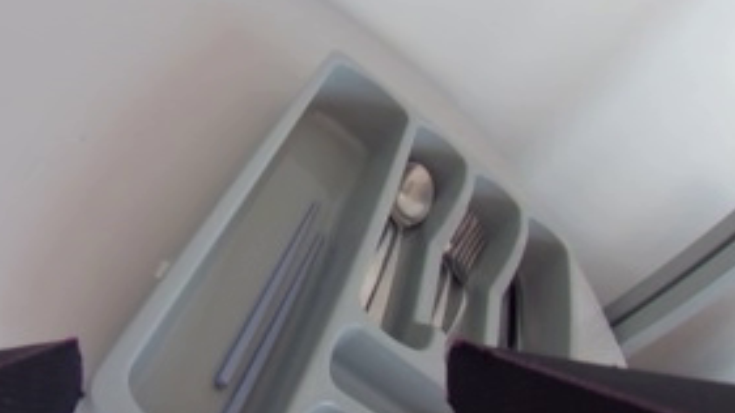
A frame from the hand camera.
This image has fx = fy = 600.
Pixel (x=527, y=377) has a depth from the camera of 80 millimetres.
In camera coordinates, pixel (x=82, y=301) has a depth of 269 millimetres.
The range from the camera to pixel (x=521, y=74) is 743 millimetres.
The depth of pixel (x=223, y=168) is 397 millimetres.
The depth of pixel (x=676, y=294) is 605 millimetres.
